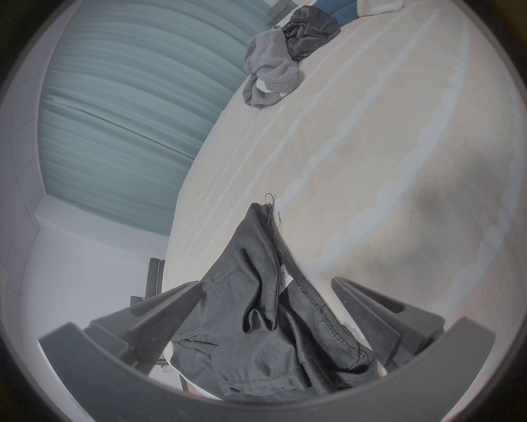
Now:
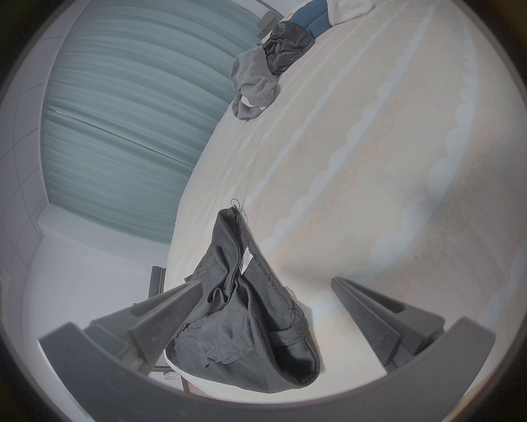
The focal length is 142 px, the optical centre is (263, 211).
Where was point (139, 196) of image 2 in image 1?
[137, 187]
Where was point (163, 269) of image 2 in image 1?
[161, 262]
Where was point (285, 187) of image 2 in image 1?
[336, 192]
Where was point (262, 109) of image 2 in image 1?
[282, 95]
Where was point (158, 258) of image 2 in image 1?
[156, 249]
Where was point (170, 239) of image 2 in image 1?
[168, 231]
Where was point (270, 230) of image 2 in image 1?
[316, 247]
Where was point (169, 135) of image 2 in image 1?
[169, 124]
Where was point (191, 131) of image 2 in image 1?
[193, 120]
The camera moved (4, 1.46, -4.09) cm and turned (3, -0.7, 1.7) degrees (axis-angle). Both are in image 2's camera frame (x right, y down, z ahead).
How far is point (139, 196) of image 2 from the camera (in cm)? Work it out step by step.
Same point in image 1: (137, 187)
Lens distortion: too large to triangulate
Estimated depth ≈ 153.3 cm
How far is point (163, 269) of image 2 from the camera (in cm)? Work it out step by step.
Same point in image 1: (161, 262)
Lens distortion: too large to triangulate
Estimated depth ≈ 194.7 cm
